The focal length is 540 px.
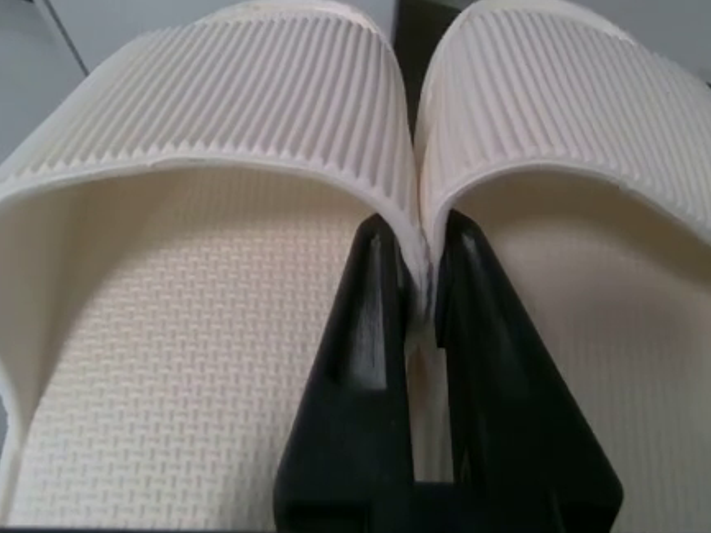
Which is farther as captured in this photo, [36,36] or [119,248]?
[36,36]

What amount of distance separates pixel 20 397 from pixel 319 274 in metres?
0.075

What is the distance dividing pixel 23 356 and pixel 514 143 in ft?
0.406

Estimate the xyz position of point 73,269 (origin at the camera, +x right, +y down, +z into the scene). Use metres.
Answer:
(-0.074, 0.001, 0.145)

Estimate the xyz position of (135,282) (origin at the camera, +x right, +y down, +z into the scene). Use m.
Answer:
(-0.058, 0.004, 0.147)

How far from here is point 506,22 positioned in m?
0.156

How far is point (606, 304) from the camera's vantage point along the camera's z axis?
141 millimetres

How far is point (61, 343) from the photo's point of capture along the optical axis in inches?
5.50

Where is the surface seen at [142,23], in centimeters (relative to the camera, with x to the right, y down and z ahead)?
(-15.7, -18.0, 39.9)

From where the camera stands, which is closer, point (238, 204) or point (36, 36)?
point (238, 204)

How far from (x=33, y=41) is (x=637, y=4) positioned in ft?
2.733

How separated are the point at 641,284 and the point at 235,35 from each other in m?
0.133

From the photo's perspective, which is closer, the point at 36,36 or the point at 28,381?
the point at 28,381

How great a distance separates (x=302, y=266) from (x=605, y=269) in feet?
0.268

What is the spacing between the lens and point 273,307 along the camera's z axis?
0.452ft

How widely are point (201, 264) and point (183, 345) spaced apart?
23 mm

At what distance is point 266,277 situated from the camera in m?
0.143

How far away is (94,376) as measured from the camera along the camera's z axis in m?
0.135

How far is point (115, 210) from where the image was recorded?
150mm

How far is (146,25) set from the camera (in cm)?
39.8

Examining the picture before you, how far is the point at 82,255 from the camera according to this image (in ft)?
0.480
